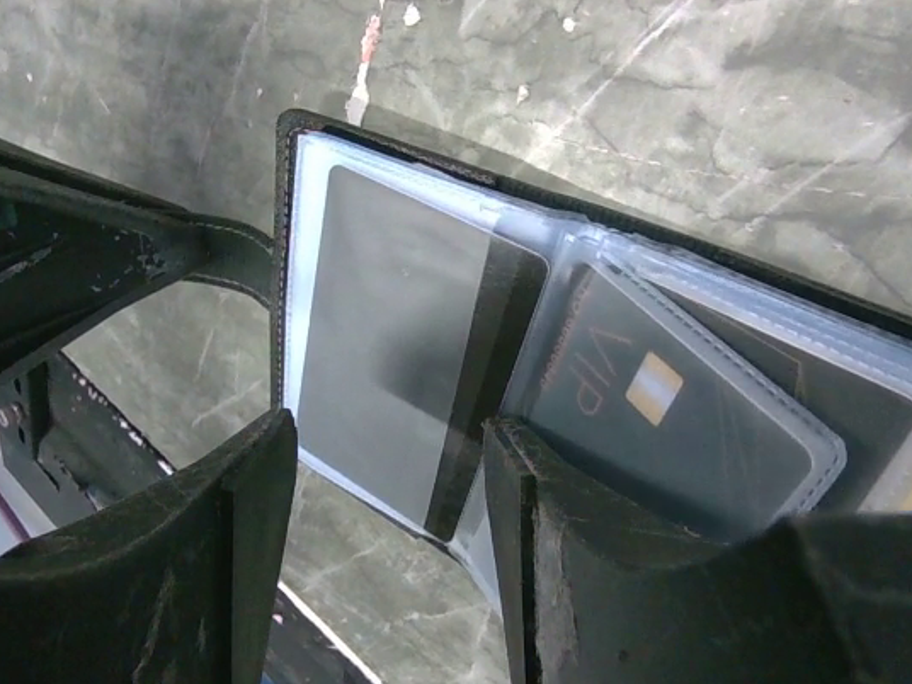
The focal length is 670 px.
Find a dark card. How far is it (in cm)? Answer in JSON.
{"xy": [693, 441], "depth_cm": 12.0}
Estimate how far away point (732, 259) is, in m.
0.115
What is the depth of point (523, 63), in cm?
12.8
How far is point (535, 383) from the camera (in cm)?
13.9
